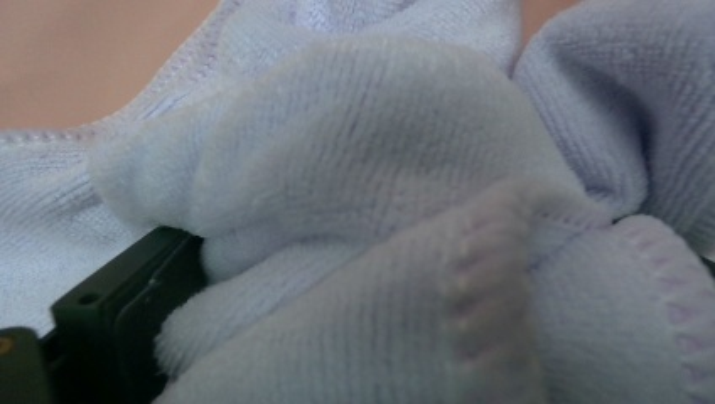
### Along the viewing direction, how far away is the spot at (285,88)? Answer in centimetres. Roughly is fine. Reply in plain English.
The spot at (285,88) sits 7 centimetres from the camera.

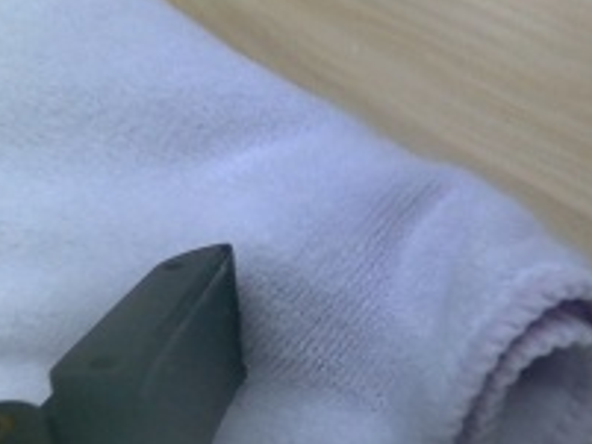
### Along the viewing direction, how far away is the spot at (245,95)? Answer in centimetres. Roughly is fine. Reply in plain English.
The spot at (245,95) sits 14 centimetres from the camera.

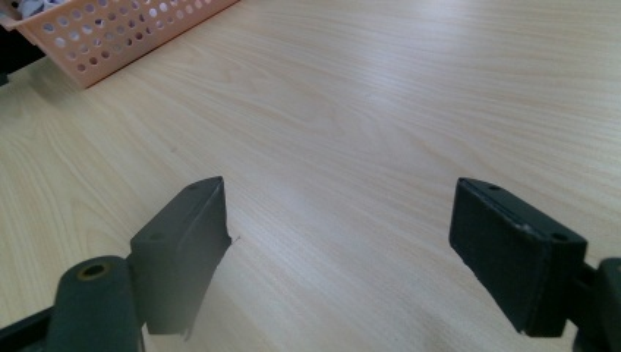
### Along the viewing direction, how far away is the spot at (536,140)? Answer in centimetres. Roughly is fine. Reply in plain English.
The spot at (536,140) sits 19 centimetres from the camera.

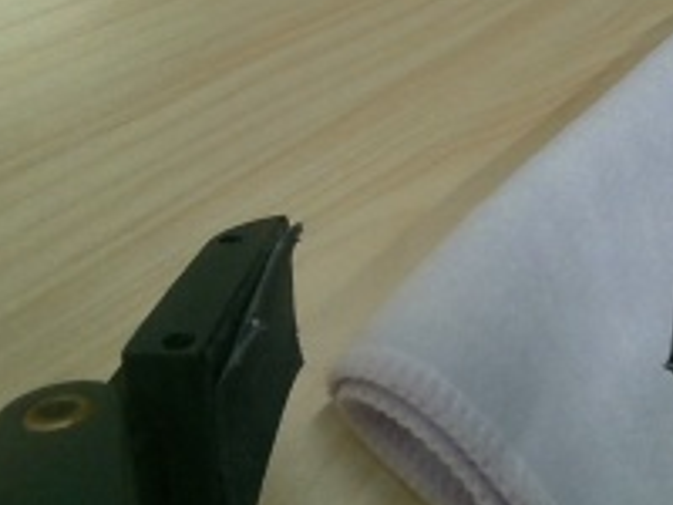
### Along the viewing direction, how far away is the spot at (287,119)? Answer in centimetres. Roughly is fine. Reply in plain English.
The spot at (287,119) sits 18 centimetres from the camera.

